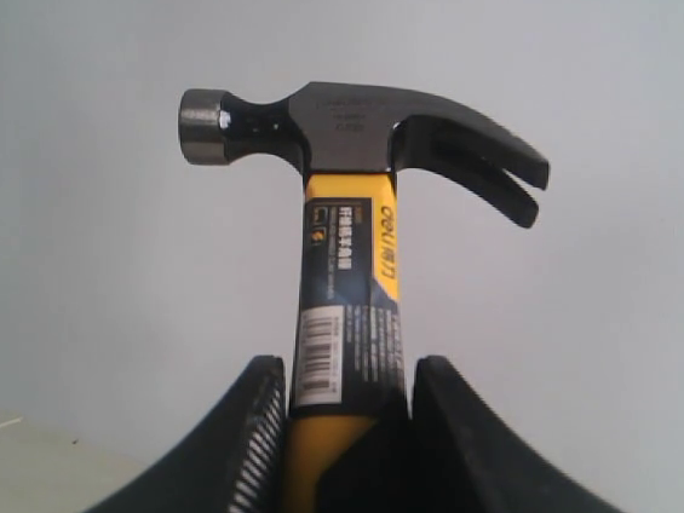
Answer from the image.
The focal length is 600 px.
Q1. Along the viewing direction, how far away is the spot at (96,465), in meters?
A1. The camera is 0.756 meters from the spot at (96,465).

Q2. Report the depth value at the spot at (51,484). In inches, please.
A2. 27.7 inches.

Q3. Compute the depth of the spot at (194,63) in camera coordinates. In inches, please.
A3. It's 23.2 inches away.

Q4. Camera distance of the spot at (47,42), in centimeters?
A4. About 66.0 centimeters from the camera.

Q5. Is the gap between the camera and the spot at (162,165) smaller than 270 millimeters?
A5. no

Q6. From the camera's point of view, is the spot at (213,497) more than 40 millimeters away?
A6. yes

